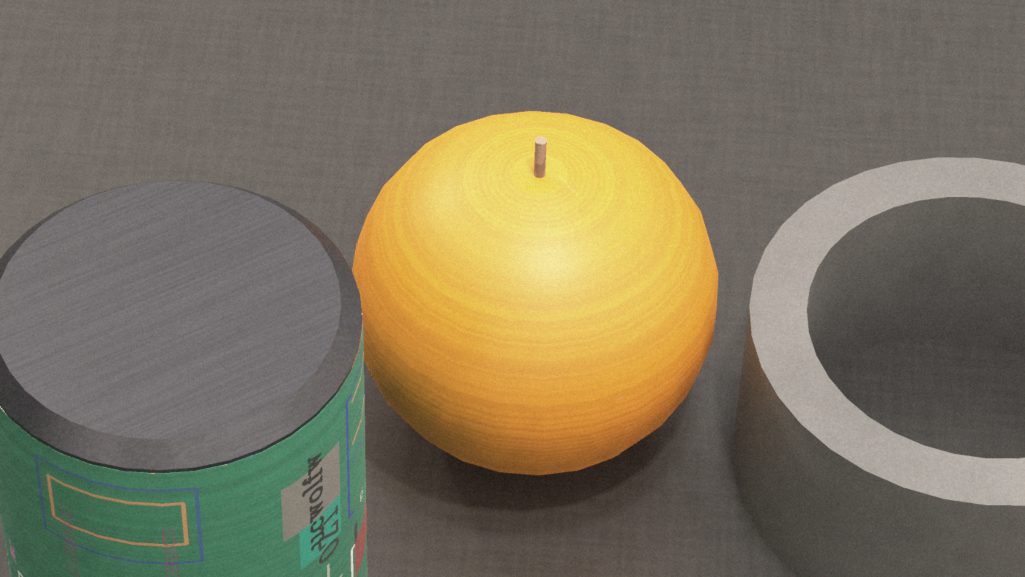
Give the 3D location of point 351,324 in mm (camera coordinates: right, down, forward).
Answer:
(-31, 7, 597)

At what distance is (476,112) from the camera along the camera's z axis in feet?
2.590

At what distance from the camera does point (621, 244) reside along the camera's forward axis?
0.665 metres

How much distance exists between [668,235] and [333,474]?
108 mm

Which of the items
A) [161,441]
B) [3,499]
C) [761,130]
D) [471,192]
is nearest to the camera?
[161,441]

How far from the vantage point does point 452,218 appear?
66.7 cm

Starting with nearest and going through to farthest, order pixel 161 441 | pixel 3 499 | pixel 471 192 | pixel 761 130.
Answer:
pixel 161 441
pixel 3 499
pixel 471 192
pixel 761 130

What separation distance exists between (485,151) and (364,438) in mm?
82

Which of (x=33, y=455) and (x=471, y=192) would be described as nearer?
(x=33, y=455)

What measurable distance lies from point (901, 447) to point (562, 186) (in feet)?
0.297

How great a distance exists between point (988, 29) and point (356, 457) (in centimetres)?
27.1

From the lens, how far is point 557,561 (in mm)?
695

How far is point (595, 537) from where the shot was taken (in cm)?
70.0

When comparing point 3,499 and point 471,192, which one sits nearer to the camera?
point 3,499

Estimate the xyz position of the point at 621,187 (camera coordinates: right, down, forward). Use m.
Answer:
(0.023, -0.022, 0.672)

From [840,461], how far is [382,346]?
0.102 meters

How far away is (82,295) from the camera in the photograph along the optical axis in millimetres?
597

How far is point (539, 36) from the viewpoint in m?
0.809

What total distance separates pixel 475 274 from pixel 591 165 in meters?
0.037

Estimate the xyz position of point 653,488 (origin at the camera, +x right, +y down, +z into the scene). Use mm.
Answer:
(32, 45, 710)

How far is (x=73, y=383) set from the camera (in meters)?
0.583

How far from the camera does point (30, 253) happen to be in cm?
60.4

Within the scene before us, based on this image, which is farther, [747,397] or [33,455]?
[747,397]
